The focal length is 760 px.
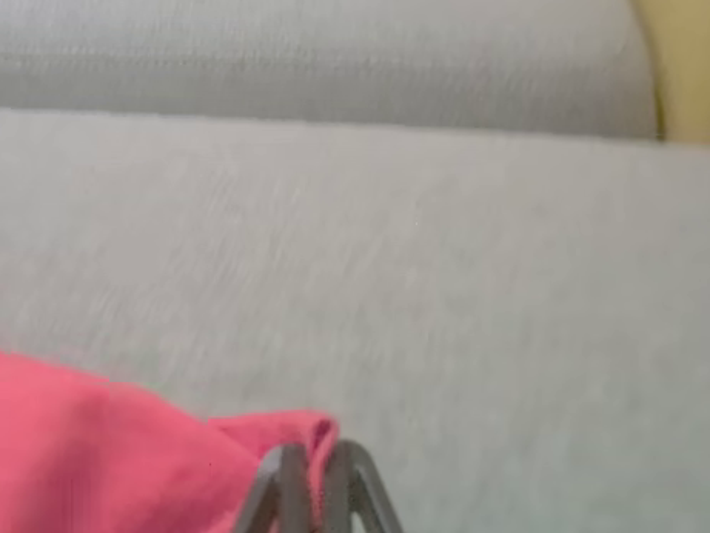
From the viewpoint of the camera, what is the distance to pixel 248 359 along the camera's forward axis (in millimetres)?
206

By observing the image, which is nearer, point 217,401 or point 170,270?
point 217,401

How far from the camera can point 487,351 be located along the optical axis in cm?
21.0

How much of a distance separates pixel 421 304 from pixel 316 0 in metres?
0.364

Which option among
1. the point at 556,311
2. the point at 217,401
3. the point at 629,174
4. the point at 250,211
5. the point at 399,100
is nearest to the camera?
the point at 217,401

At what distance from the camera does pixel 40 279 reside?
0.776 feet

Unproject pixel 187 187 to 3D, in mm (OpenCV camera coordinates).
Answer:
(-63, -29, 289)

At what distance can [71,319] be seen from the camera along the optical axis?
0.219 m

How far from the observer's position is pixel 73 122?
1.126ft

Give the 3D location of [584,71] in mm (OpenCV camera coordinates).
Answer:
(144, -121, 520)

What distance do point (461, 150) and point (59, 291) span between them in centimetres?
16.8

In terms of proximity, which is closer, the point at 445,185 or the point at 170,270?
the point at 170,270

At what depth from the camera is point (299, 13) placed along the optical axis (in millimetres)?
531

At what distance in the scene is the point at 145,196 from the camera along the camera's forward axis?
0.925ft

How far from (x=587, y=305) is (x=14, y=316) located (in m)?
0.169

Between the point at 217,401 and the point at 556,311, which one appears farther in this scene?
the point at 556,311

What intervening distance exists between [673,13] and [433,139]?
317 millimetres

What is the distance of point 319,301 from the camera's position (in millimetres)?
228

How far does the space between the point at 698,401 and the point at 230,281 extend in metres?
0.136

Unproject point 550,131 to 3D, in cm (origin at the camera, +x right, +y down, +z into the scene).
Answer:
(12.4, -8.3, 51.5)

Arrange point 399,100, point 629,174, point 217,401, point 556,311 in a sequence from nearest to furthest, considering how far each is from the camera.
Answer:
point 217,401 → point 556,311 → point 629,174 → point 399,100

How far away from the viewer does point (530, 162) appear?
0.311 meters

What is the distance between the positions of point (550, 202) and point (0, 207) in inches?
7.76
